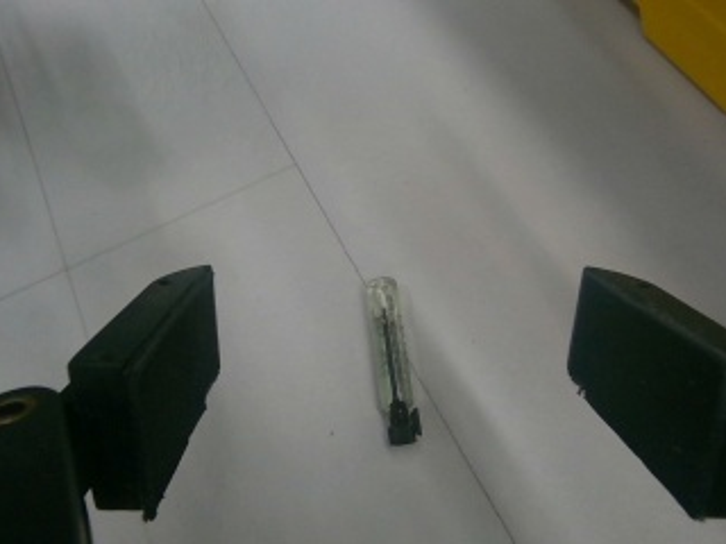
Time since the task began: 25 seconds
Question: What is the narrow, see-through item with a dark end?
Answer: It is a small clear vial with a black cap.

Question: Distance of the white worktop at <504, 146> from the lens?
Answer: 7.5 inches

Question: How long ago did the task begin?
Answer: 25 seconds ago

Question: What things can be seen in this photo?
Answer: A clear vial with a black cap, two black gripper fingers, a pale surface with thin lines, and part of a yellow object.

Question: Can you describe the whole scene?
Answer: A small clear vial with a black cap lies on a pale surface marked with thin dark lines. Two black gripper fingers reach in from the left and right sides. Part of something yellow shows in the top right corner.

